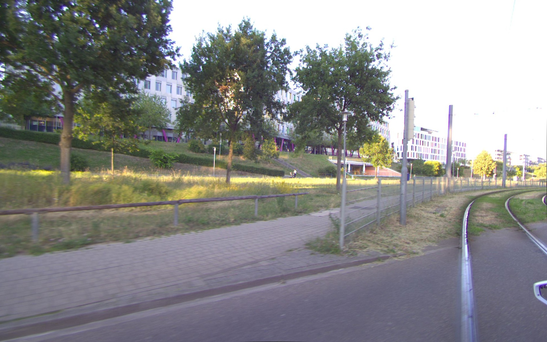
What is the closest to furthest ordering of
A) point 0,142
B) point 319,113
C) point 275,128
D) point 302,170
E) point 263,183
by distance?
point 263,183 → point 319,113 → point 0,142 → point 302,170 → point 275,128

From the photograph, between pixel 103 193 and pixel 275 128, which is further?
pixel 275 128

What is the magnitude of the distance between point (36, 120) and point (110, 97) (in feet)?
223

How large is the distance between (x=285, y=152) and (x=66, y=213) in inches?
2620

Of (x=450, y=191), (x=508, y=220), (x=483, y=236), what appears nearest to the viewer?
(x=483, y=236)

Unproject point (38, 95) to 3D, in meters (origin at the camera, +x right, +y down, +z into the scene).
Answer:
(-10.36, -3.25, 12.27)

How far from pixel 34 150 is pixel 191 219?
4492 cm

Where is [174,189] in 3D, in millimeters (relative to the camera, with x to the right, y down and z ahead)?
(-3857, 602, 10733)

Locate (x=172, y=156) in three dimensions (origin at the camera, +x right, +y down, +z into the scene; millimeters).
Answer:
(-17774, -2824, 48516)

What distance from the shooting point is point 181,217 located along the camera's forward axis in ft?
23.5

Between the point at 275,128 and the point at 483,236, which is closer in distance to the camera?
the point at 483,236

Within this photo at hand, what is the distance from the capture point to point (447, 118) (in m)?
20.8

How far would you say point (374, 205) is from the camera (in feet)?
23.5

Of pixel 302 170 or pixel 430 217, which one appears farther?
pixel 302 170

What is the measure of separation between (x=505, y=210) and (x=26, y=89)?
66.3ft

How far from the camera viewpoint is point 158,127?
6312 cm

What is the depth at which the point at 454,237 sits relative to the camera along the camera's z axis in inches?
255

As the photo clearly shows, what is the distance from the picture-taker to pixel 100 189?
8.39 m

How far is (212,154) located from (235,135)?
38782 mm

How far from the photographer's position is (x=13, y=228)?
223 inches

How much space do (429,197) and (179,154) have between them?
4211 centimetres

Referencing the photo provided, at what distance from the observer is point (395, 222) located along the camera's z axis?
7.77m

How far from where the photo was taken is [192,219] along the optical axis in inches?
278
